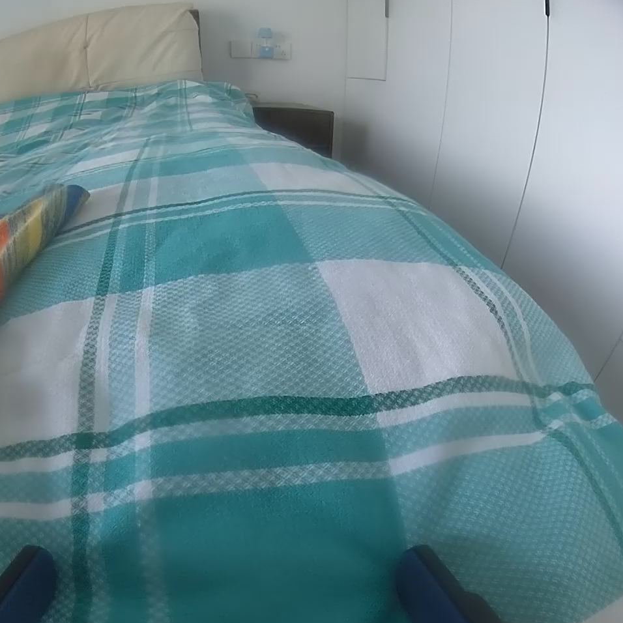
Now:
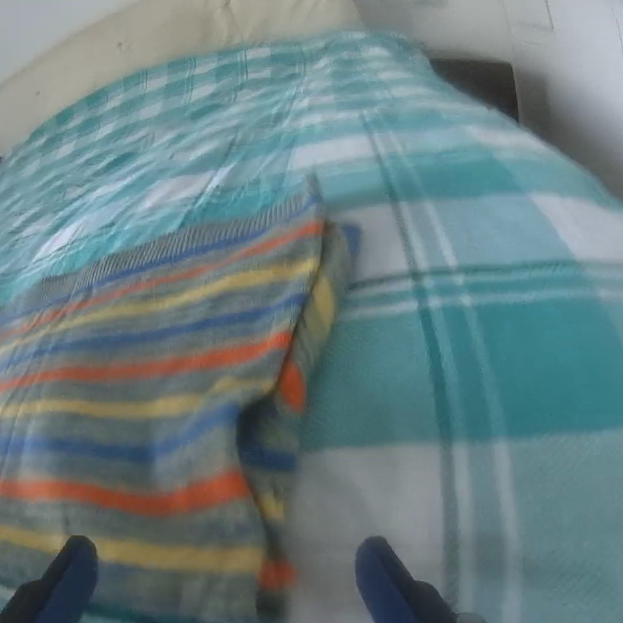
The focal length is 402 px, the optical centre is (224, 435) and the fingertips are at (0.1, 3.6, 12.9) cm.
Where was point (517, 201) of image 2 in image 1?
[236, 168]
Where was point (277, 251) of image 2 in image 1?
[13, 214]
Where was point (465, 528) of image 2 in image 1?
[103, 339]
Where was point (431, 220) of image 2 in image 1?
[151, 185]
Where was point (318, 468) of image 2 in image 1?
[0, 327]
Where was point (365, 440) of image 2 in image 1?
[38, 307]
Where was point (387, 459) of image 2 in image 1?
[49, 313]
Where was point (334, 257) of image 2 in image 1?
[50, 204]
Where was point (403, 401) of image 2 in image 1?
[74, 280]
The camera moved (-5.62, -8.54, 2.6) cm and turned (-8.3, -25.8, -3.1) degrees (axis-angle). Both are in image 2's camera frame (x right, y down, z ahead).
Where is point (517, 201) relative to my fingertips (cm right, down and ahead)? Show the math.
Match in image 1: (236, 168)
Lens distortion: too large to triangulate
Depth ≈ 16.2 cm
Right of the camera ≈ 17.7 cm
Down from the camera ≈ -14.1 cm
Offset = (right, down, depth) - fingertips = (17.7, -14.1, 16.2) - (0.1, 3.6, 12.9) = (17.6, -17.7, 3.3) cm
Is that point where the fingertips would close? no
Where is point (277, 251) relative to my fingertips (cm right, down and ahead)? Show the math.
Match in image 1: (13, 214)
Lens distortion: too large to triangulate
Depth ≈ 20.3 cm
Right of the camera ≈ 2.9 cm
Down from the camera ≈ -10.1 cm
Offset = (right, down, depth) - fingertips = (2.9, -10.1, 20.3) - (0.1, 3.6, 12.9) = (2.8, -13.7, 7.4) cm
Is that point where the fingertips would close? no
